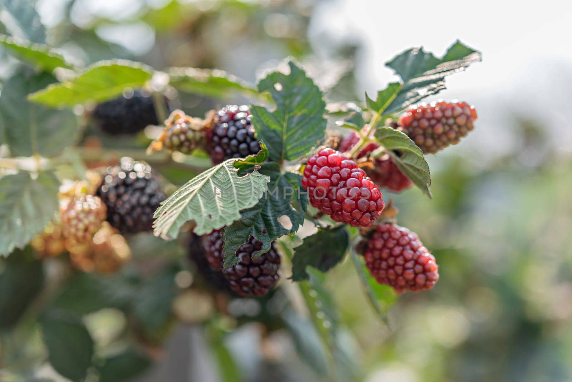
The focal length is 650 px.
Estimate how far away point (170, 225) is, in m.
0.153
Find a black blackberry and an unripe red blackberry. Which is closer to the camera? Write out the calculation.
Black blackberry: at (130, 195), depth ~ 20.4 cm
Unripe red blackberry: at (341, 189), depth ~ 16.9 cm
Comparison: 16.9 < 20.4
Closer: unripe red blackberry
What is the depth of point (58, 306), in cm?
29.0
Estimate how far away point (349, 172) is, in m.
0.173
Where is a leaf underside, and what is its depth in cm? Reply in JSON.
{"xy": [209, 200], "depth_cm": 16.1}
